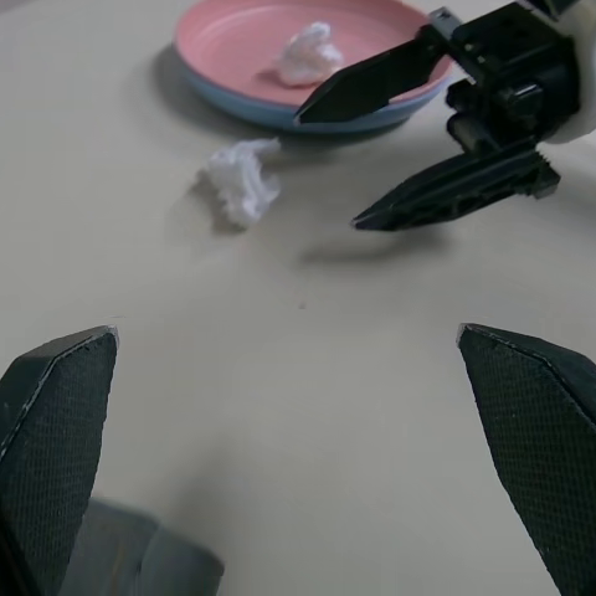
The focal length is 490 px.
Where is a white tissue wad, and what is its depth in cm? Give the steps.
Position in the image: (308, 51)
Edges: (280, 81), (331, 41)
Apparent span = √((331 − 280)² + (81 − 41)²) = 65 px
Physical span ≈ 4.2 cm
Distance = focal length × physical span / apparent span = 490 × 4.2 / 65 = 31.7 cm
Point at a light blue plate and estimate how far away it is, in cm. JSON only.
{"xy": [270, 113], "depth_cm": 29.2}
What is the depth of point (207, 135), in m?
0.303
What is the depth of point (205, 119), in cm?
31.6
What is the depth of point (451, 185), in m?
0.199
